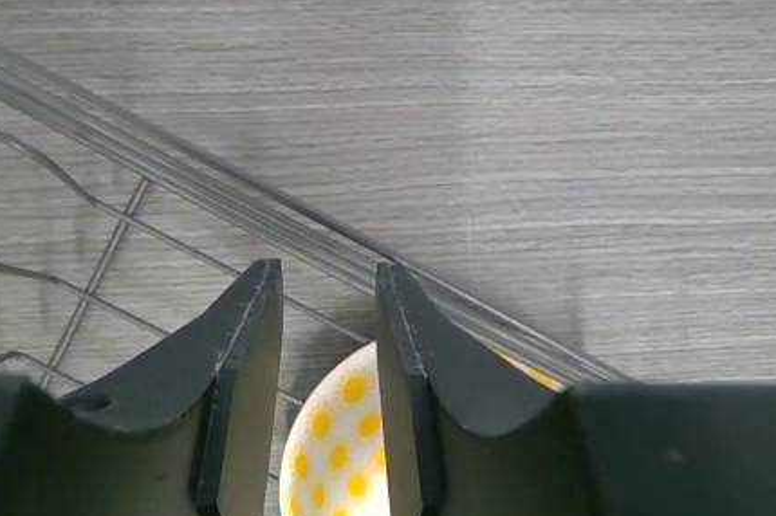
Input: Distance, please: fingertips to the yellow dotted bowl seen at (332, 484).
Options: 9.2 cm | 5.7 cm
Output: 9.2 cm
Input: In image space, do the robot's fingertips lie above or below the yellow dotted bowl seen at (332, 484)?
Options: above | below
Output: above
